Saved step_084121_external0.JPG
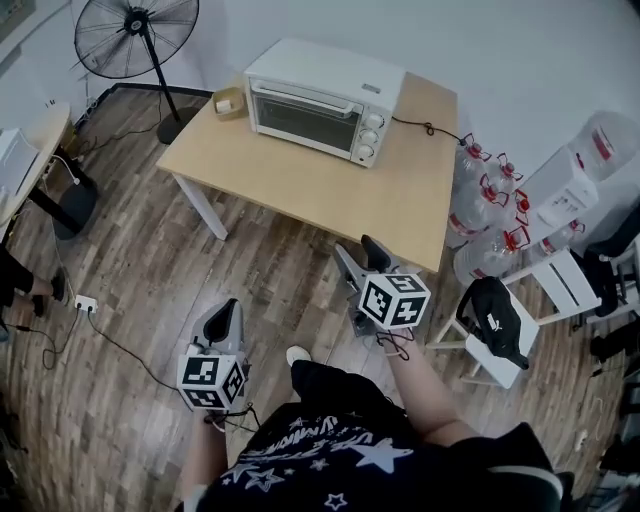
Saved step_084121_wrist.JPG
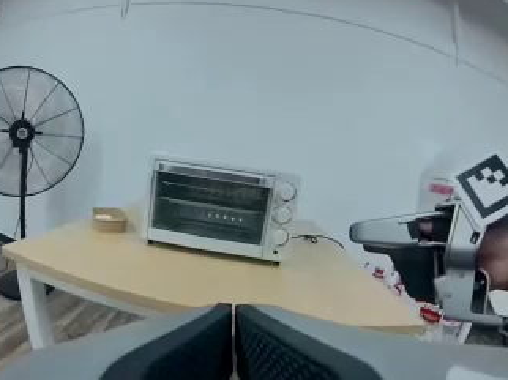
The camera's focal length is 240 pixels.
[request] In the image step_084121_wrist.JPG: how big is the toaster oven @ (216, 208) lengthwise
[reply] 41.0 cm.
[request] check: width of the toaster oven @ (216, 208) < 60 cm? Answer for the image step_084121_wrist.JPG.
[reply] Yes.
